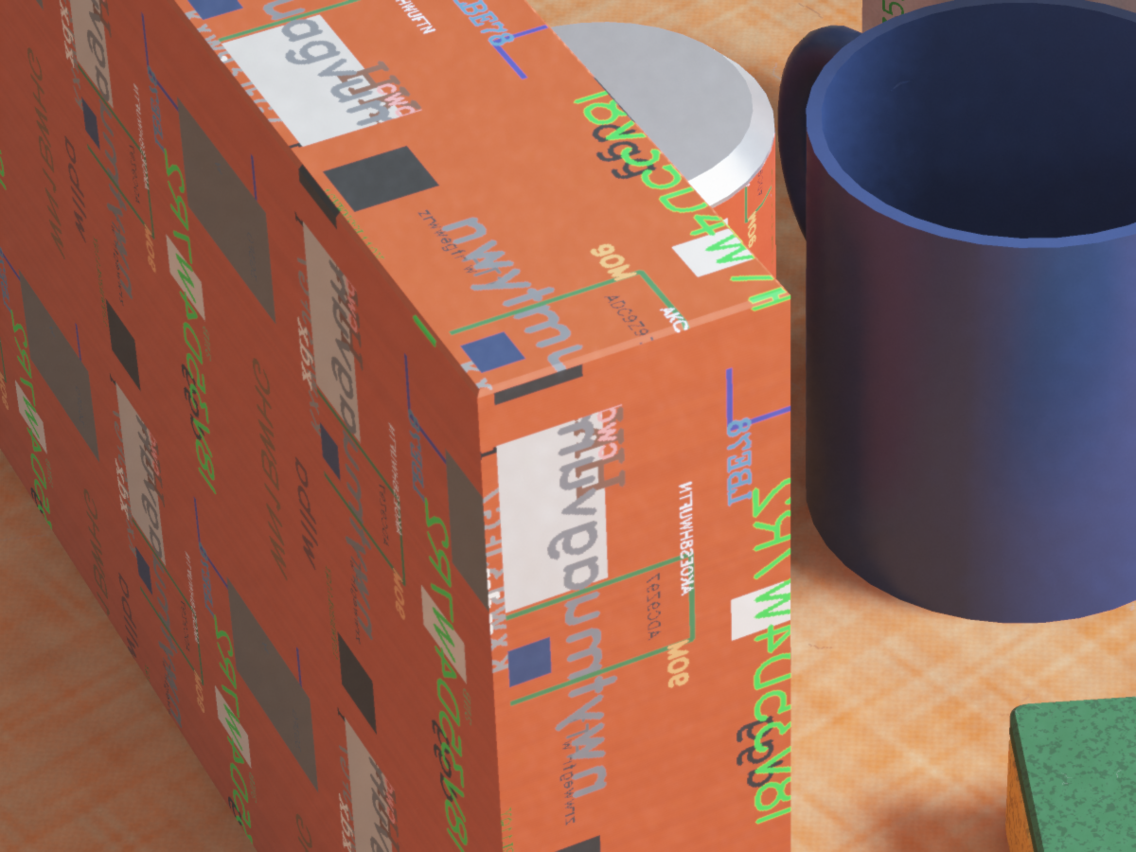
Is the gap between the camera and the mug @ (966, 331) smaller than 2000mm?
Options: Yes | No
Yes
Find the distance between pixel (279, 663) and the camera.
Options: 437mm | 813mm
813mm
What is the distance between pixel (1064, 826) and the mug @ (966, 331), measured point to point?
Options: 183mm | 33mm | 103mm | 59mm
103mm
